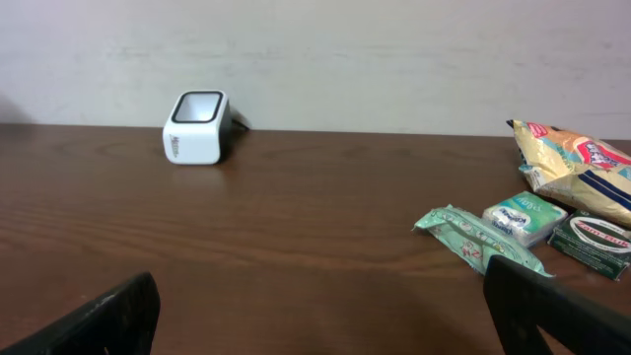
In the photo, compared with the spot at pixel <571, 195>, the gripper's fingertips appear lower.
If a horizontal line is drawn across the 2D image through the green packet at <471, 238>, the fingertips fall below it.
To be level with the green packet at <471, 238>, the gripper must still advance 17.9 centimeters.
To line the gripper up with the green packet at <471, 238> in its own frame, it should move 14.9 centimeters to the right and 10.7 centimeters down.
